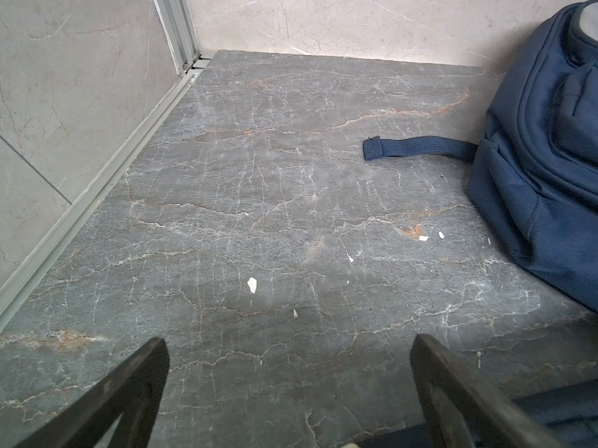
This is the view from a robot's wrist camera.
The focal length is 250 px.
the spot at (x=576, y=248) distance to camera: 149 millimetres.
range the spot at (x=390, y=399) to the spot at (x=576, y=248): 133 millimetres.
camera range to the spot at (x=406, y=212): 202 millimetres.
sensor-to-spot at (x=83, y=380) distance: 140 millimetres.
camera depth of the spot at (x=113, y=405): 61 millimetres.
